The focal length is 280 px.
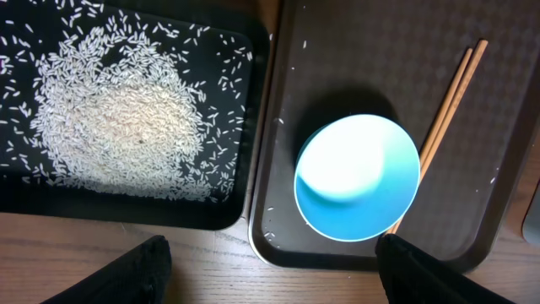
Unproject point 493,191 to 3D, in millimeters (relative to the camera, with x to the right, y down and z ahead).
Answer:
(266, 47, 326)

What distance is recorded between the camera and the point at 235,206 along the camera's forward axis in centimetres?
27.3

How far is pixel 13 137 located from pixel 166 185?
137 millimetres

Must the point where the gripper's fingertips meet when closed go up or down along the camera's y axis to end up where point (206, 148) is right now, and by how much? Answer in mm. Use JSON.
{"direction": "up", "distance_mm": 38}

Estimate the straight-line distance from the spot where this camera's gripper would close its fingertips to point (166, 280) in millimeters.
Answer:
38

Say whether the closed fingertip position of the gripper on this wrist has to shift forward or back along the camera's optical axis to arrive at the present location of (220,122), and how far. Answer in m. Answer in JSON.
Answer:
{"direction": "forward", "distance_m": 0.169}

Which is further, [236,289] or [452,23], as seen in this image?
[236,289]

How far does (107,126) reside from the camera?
0.810 ft

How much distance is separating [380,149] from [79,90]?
0.291 meters

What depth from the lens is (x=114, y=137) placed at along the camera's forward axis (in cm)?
25.0

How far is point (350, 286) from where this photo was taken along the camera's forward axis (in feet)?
1.108

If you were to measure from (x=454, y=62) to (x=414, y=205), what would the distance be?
161 millimetres

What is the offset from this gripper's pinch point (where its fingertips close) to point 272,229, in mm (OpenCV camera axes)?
(1, 50, 203)

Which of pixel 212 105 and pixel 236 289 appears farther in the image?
pixel 236 289

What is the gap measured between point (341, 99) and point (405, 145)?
0.246 ft

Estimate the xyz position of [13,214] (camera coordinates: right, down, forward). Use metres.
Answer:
(-0.247, 0.060, 0.260)

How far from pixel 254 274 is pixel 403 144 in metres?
0.213

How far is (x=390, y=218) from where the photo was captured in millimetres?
265

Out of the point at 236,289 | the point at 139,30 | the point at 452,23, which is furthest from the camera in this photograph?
the point at 236,289

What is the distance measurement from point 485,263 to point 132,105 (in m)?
0.459

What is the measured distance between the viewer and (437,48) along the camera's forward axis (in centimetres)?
27.8

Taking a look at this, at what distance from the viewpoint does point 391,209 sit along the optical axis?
0.887 feet

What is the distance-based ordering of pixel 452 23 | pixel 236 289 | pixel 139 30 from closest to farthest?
pixel 139 30, pixel 452 23, pixel 236 289

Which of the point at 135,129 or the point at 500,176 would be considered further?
the point at 500,176

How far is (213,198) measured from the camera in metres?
0.280

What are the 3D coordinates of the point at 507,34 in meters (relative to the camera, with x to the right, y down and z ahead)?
(0.248, -0.124, 0.285)

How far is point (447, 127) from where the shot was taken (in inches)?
11.77
